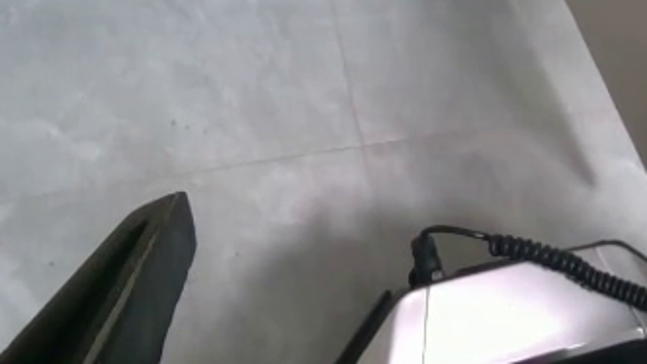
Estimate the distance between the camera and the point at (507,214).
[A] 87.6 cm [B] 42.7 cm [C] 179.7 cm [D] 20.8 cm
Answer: A
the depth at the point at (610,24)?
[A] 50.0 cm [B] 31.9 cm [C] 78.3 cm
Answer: C
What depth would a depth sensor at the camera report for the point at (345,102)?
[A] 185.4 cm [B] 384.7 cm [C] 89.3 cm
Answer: C
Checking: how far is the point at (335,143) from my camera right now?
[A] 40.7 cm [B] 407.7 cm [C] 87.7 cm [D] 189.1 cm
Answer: C
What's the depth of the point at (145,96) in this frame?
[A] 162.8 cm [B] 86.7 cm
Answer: B
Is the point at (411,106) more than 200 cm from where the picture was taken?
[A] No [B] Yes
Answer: A
